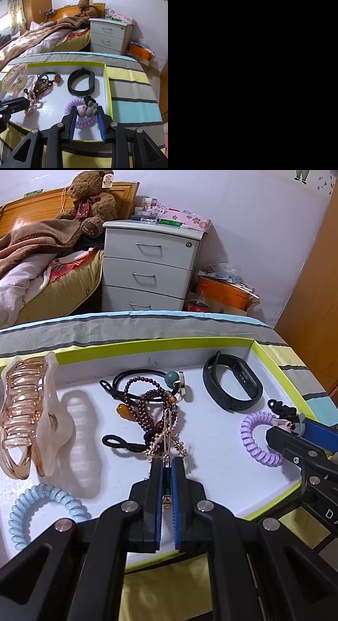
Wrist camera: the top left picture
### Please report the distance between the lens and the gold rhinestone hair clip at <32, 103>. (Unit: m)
Close to 0.139 m.

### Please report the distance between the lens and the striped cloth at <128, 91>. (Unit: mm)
Roughly 163 mm from the viewpoint.

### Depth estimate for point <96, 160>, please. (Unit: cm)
I'd estimate 8.3 cm.

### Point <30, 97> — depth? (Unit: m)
Roughly 0.143 m from the viewpoint.

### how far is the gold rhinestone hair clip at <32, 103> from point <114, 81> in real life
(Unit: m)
Roughly 0.179 m in a straight line.

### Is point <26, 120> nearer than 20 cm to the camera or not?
Yes

